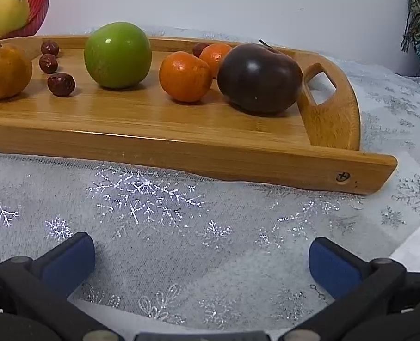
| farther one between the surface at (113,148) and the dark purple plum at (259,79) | the dark purple plum at (259,79) |
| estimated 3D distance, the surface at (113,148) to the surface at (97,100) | 3.8 inches |
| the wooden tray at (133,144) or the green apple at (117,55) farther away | the green apple |
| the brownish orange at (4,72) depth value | 9.3 inches |
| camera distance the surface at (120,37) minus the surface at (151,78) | -2.0 inches |
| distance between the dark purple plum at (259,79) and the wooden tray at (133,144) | 4.2 inches |
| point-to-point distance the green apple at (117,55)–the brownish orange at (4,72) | 3.8 inches |
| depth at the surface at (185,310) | 5.2 inches |
